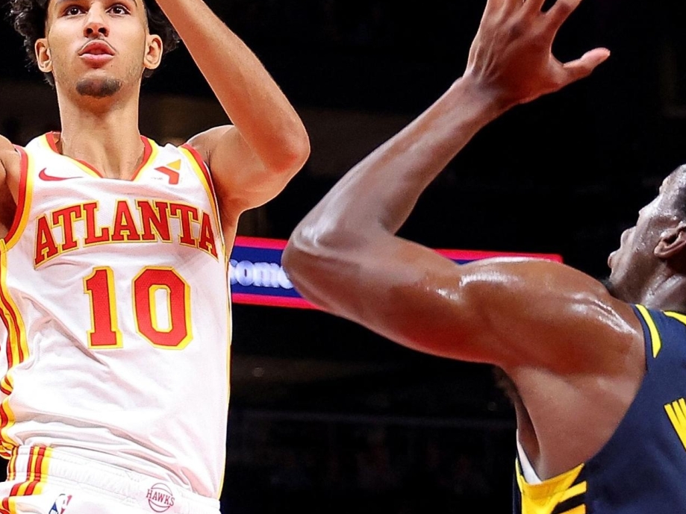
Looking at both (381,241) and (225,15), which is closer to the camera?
(381,241)

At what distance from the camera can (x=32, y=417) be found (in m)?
4.23

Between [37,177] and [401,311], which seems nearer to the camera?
[401,311]

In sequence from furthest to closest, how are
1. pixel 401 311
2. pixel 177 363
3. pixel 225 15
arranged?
pixel 225 15, pixel 177 363, pixel 401 311

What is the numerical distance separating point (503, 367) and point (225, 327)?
1.73 m

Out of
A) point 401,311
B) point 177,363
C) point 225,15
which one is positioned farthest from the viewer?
point 225,15

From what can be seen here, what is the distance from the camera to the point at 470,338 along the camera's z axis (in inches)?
108

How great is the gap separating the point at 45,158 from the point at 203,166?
0.40 m

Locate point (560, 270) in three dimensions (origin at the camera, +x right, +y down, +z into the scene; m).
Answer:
(0.34, 0.02, 2.82)

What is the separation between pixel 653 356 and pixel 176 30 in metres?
1.85

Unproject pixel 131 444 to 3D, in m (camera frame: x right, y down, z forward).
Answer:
(-0.48, 0.43, 4.17)

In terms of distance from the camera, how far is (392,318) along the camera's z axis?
109 inches

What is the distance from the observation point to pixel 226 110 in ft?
13.8

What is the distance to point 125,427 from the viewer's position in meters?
4.16

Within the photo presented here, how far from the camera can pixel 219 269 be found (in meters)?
4.49

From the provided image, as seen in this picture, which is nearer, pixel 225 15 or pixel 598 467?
pixel 598 467

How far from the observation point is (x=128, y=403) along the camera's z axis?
4186mm

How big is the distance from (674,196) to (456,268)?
42cm

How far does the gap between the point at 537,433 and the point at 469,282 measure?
267 millimetres

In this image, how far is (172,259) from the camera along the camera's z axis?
14.4ft

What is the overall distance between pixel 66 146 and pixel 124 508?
3.31 feet

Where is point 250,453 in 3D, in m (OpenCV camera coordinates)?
(-0.90, 1.91, 17.68)

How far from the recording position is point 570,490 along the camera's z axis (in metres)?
2.81
